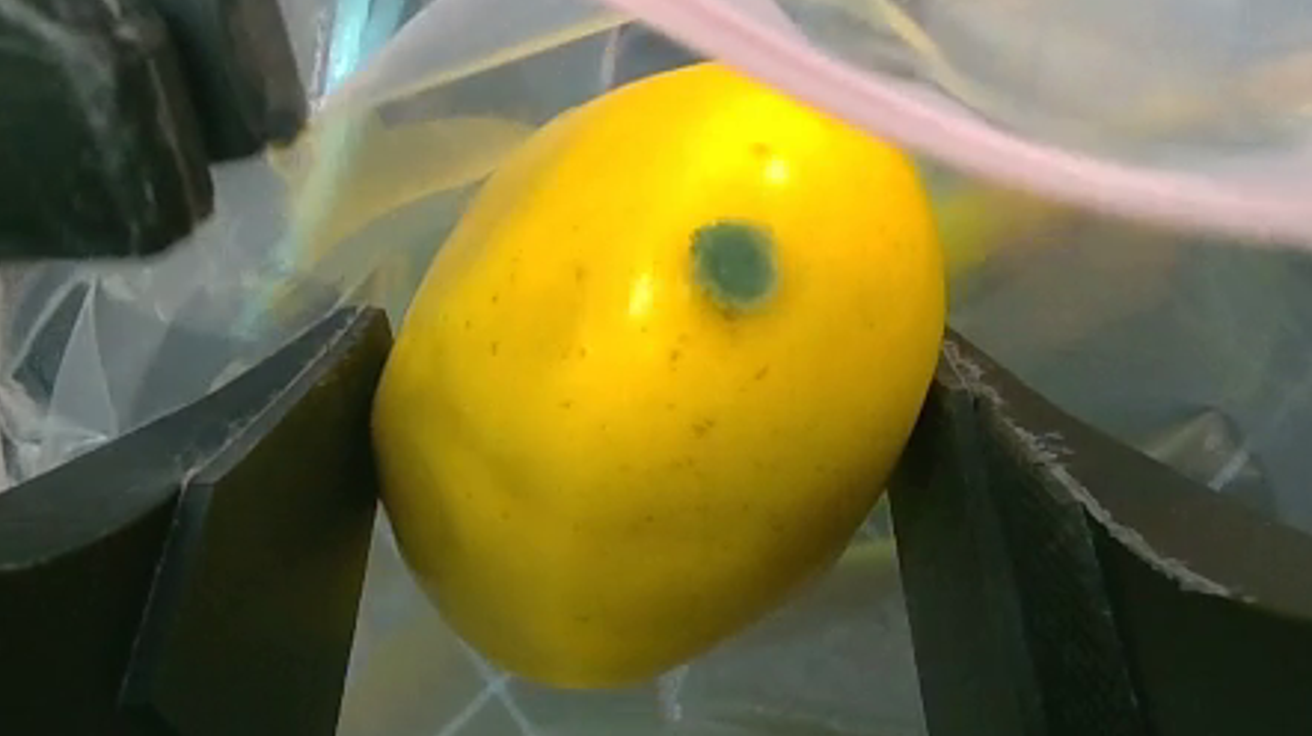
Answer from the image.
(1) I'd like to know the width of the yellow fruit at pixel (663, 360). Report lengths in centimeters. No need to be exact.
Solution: The yellow fruit at pixel (663, 360) is roughly 5 centimeters across.
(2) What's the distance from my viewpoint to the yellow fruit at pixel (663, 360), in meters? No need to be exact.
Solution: From the lens, the yellow fruit at pixel (663, 360) is about 0.09 meters away.
